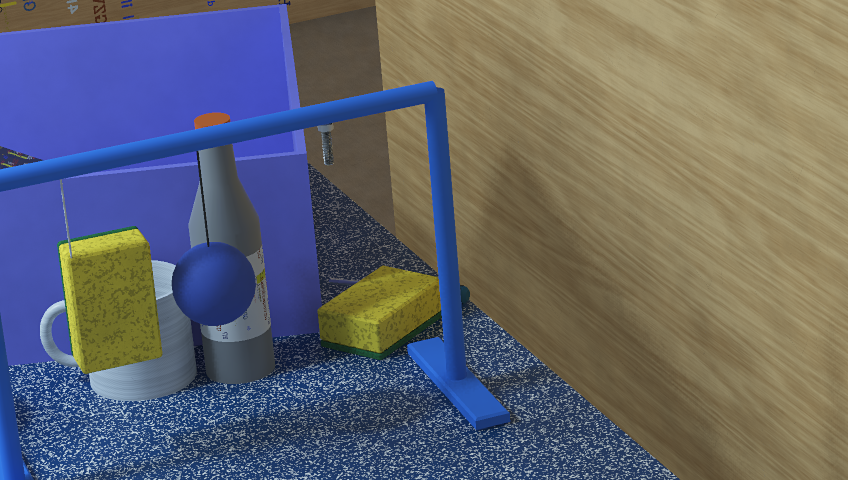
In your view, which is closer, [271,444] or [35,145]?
[271,444]

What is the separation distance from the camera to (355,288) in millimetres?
2488

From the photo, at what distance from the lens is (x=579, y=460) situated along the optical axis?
2.246m

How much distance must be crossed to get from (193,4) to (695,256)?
3133 mm

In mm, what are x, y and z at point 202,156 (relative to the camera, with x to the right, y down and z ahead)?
(-184, -69, 2353)

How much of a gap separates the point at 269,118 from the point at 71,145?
647 mm

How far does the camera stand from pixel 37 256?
2.446 m

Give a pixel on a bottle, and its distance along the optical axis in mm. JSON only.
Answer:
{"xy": [241, 230], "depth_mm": 2365}

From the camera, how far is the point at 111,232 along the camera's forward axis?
224.8cm

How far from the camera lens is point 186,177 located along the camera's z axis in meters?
2.429

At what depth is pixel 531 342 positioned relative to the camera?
10.270ft

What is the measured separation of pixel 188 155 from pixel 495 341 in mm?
518

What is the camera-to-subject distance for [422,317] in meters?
2.479

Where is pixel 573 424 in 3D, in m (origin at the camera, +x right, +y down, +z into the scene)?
(0.121, 0.150, 2.303)

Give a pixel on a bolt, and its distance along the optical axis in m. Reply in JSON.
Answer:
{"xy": [327, 143], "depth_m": 2.253}

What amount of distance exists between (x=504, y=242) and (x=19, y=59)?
2.052 ft

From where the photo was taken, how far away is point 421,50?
3232mm

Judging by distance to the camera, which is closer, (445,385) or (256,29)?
(445,385)

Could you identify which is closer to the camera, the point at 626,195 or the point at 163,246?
the point at 163,246
